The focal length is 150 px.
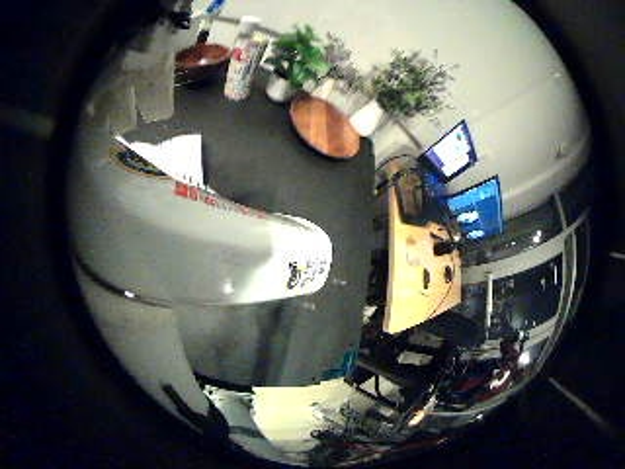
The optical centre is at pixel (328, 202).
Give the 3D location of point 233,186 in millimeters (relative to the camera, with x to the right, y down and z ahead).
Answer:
(-198, -24, 259)

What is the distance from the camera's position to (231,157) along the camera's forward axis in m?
0.272

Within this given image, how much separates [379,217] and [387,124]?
0.841 meters

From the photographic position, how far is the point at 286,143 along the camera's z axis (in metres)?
0.371

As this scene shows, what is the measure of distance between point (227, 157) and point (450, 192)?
1.220m

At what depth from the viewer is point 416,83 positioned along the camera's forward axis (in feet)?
1.071

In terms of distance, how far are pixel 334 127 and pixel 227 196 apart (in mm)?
381

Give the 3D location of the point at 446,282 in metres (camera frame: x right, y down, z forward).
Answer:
(0.755, 0.552, 0.720)

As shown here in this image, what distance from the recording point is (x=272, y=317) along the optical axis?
0.213 meters

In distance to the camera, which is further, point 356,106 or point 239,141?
point 356,106

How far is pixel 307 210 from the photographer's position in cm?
34.2

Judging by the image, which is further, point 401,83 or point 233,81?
point 401,83

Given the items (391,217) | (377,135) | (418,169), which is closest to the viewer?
(418,169)

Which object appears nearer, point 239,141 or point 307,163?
point 239,141

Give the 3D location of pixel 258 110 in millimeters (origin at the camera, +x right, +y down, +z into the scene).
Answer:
(-210, -253, 352)

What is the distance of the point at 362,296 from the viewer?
341 millimetres

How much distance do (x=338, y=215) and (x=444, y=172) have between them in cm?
62.6

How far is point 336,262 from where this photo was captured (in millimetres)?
337

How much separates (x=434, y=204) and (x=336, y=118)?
517 mm

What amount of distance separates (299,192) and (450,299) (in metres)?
1.248

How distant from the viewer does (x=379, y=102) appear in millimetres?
443

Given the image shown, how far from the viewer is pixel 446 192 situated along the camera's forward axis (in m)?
0.696

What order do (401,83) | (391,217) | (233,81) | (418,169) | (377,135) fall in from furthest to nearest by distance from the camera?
(377,135), (391,217), (418,169), (401,83), (233,81)
